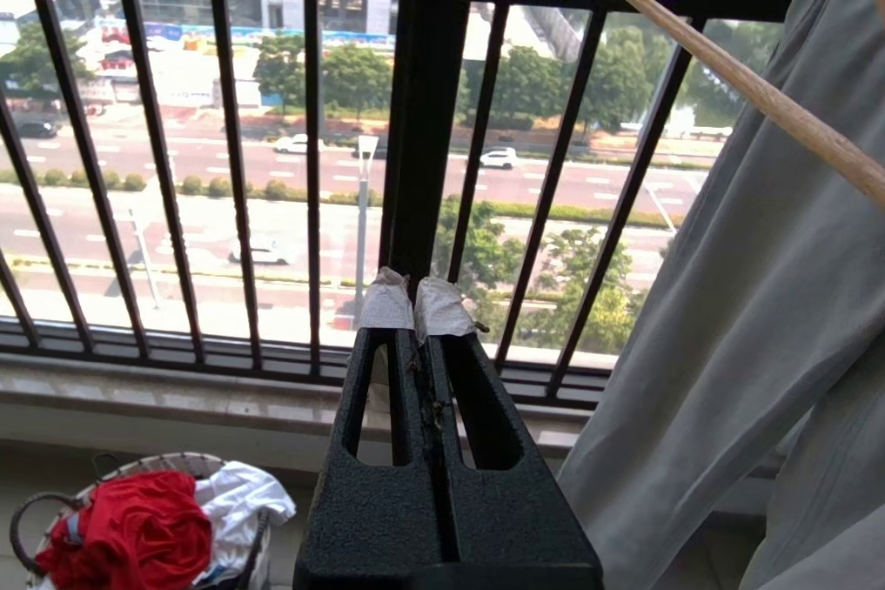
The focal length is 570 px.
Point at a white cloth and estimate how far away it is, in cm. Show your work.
Position in the image: (243, 492)
Endpoints: (243, 567), (246, 463)
Size in pixels = sqrt((246 - 243)^2 + (567 - 463)^2) = 104 px
True size: about 17.0 cm
Distance from the camera = focal length * true size / size in pixels = 570 * 17.0 / 104 = 93.2 cm
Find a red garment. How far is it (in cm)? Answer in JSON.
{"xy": [138, 559], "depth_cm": 83.1}
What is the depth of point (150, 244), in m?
1.088
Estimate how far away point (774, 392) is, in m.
0.439
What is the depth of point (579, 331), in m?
1.092
